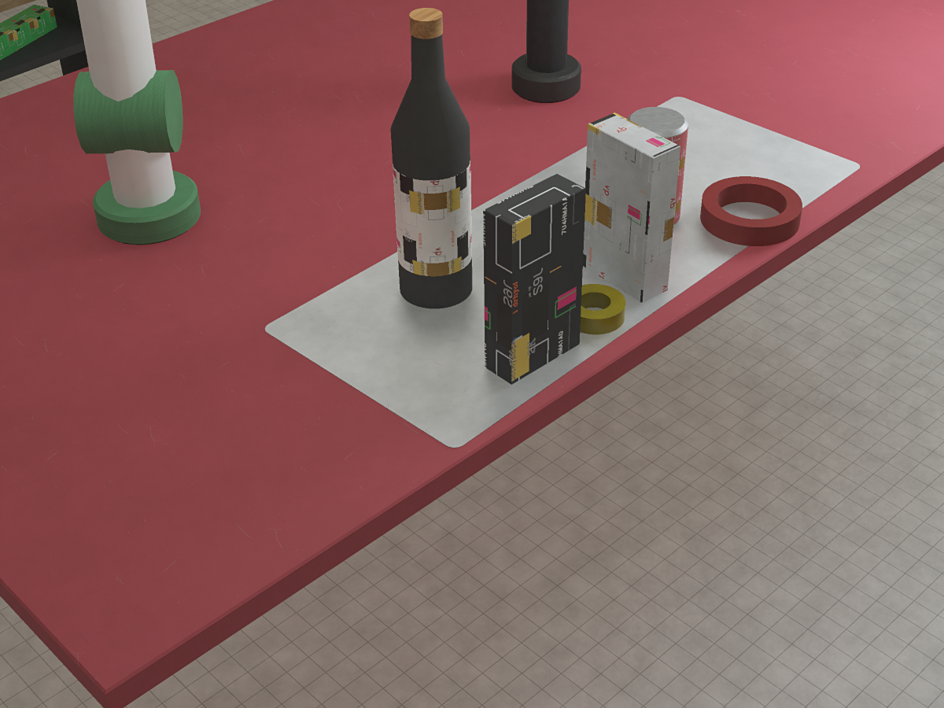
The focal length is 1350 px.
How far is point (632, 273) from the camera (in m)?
1.38
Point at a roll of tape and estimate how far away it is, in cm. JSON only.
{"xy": [604, 316], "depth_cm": 133.3}
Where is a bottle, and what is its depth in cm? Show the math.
Location: (432, 177)
Edge pixels: (392, 160), (469, 156)
Size in the image = √((469 - 392)² + (160 - 156)²) = 77 px
Physical size ≈ 7.4 cm
Distance = focal length · physical size / size in the image = 1350 · 7.4 / 77 = 129.7 cm
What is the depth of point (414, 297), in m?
1.38
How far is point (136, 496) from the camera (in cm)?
116.6
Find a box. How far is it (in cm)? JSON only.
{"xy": [532, 277], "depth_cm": 122.6}
